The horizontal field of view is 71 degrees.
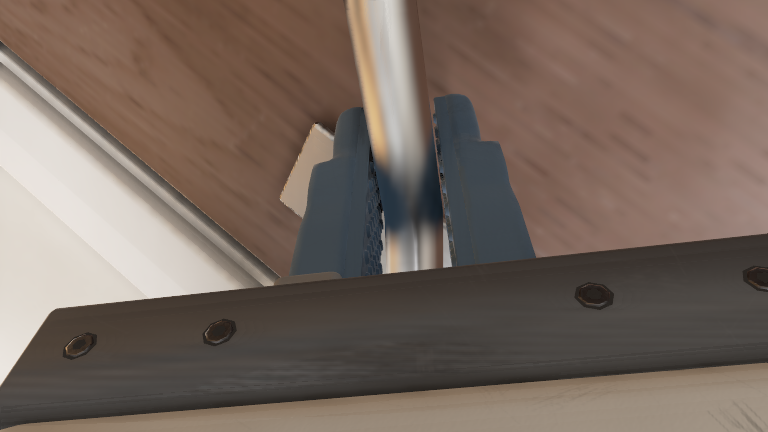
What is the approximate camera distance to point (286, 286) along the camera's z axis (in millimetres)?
81

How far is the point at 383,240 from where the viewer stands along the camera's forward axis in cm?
21.2

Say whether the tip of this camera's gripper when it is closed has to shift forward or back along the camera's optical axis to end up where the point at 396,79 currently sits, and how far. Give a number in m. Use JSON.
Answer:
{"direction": "back", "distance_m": 0.040}

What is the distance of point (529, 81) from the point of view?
0.168 meters

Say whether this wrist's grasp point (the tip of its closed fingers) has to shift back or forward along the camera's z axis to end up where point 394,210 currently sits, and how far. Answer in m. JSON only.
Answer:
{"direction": "back", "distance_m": 0.031}

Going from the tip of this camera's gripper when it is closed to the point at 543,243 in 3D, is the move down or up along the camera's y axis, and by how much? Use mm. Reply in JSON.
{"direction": "down", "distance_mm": 35}

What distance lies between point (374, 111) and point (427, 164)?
18 millimetres

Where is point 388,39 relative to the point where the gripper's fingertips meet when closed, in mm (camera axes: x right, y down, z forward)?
(-6, -14, -42)

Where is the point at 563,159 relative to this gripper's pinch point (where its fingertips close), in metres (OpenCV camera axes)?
(0.050, 0.007, 0.011)

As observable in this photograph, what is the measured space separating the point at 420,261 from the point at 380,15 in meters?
0.058

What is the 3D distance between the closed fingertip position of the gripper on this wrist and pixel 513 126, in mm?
38

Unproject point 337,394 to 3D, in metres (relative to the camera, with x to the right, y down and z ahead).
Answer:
(-0.006, 0.022, 0.066)

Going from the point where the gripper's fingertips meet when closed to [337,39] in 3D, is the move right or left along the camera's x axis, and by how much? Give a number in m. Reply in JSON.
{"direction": "left", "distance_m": 0.023}

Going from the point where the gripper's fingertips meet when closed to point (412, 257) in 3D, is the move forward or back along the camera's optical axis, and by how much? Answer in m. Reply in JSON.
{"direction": "back", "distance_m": 0.028}

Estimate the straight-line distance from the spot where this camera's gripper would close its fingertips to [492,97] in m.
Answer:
0.034

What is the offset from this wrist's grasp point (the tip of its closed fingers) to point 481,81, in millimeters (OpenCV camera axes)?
(25, -18, 13)

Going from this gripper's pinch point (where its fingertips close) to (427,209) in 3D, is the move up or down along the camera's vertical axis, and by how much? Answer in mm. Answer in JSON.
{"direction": "down", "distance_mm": 24}

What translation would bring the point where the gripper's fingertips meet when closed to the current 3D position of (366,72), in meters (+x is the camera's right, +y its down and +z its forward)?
(-0.011, -0.007, -0.038)

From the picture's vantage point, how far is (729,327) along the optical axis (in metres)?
0.063
